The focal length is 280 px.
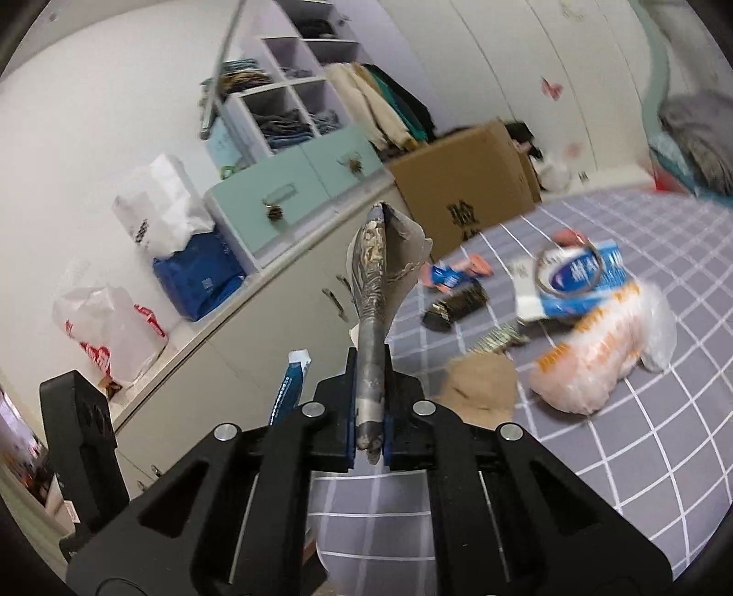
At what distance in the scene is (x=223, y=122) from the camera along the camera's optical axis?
757 mm

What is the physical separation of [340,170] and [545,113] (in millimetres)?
1141

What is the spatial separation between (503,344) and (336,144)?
1028 millimetres

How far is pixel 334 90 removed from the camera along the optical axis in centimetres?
106.1

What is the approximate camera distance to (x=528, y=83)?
1.016 m

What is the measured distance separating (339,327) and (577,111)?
5.117 feet

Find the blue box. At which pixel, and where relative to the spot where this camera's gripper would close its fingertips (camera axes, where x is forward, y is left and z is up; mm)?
(578, 276), offset (79, -193, 42)

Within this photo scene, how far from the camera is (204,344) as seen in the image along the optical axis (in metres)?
0.562

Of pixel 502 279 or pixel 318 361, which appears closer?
pixel 502 279

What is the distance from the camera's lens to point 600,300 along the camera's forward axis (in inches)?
7.02

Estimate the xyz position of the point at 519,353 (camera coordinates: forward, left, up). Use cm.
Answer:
(20.6, -12.5, -5.9)

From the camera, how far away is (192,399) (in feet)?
1.691

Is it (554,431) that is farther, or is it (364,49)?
(364,49)

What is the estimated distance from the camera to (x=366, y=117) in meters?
1.091

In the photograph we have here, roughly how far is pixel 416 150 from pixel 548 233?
1.042m

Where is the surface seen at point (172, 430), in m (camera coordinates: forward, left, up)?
(0.462, 0.447, -0.339)

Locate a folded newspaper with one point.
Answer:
(372, 294)

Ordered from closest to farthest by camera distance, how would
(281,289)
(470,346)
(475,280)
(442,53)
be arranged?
1. (470,346)
2. (475,280)
3. (281,289)
4. (442,53)

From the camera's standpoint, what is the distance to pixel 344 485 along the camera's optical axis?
0.175 m
